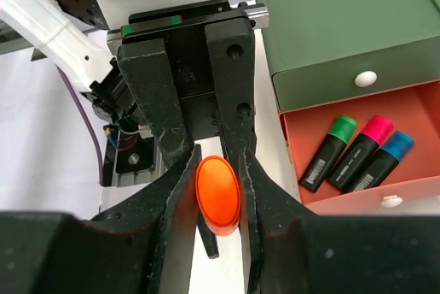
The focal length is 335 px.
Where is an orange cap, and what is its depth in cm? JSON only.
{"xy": [219, 192], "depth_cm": 11.6}
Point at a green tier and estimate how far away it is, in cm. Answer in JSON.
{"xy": [355, 0], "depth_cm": 35.7}
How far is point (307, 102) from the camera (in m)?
0.37
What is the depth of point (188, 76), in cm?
17.9
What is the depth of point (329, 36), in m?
0.34
